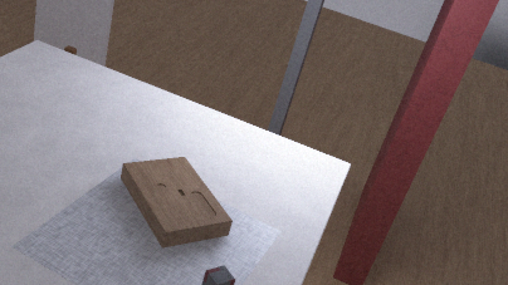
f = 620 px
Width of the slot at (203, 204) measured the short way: 0.023 m
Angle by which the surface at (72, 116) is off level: 0°
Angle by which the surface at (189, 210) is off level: 0°
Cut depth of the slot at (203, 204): 0.004 m
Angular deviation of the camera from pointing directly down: 60°
